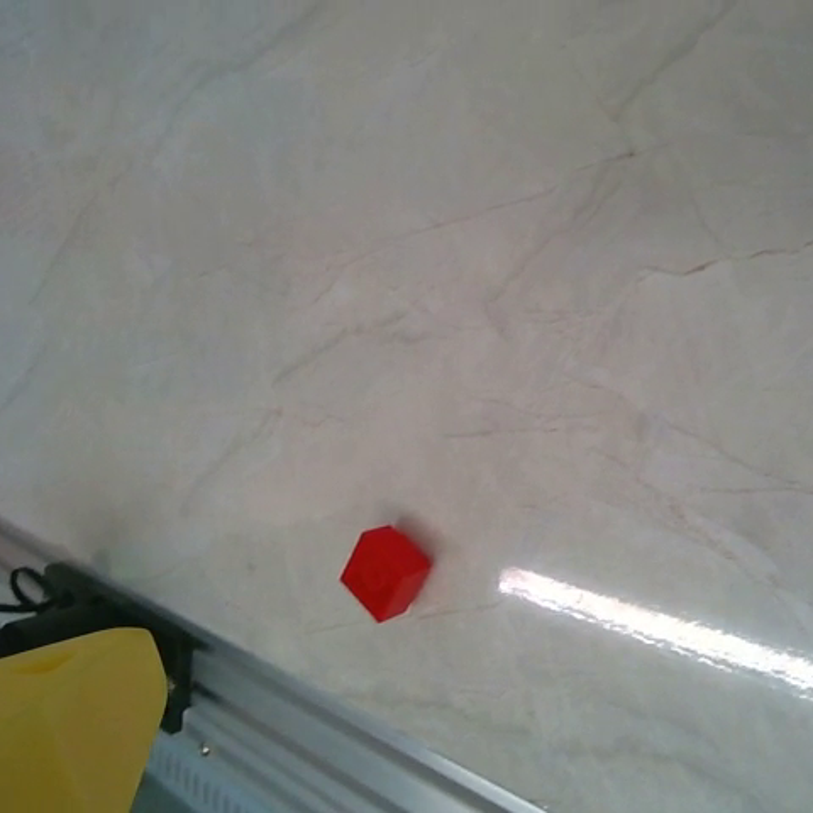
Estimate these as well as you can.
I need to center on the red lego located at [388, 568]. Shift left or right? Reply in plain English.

With respect to the fingers, the red lego located at [388, 568] is located on the left.

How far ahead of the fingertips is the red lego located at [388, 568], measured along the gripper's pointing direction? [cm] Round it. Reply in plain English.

The forward offset of the red lego located at [388, 568] from the gripper's fingertips along the tool axis is 18 cm.

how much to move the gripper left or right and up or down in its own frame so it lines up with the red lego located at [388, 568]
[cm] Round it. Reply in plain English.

The in-plane displacement from the gripper axis to the red lego located at [388, 568] amounts to 5 cm left and 13 cm down.

